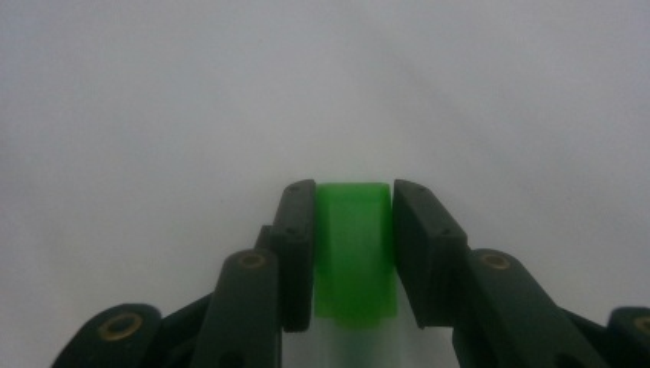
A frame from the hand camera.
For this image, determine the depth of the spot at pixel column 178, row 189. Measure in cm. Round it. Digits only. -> 12
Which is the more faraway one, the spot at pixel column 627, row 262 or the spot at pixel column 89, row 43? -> spot at pixel column 89, row 43
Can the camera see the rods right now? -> No.
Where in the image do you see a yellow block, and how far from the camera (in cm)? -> Not in this picture.
